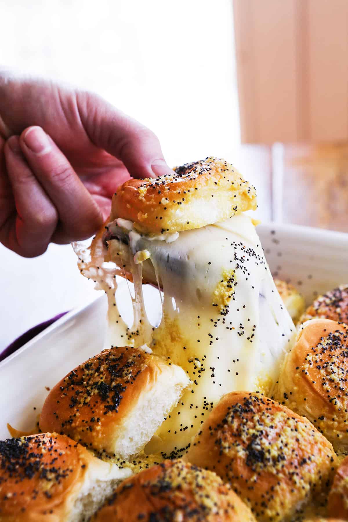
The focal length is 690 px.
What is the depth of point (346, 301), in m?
0.339
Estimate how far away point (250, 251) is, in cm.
28.8
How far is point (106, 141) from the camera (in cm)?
35.6
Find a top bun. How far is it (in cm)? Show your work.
Location: (114, 400)
Edges: (39, 425), (186, 376)
Span in the image = √((186 - 39)² + (425 - 376)²) = 155 px
True span ≈ 6.0 cm
Depth = focal length × true span / span in the image = 690 × 6.0 / 155 = 26.7 cm
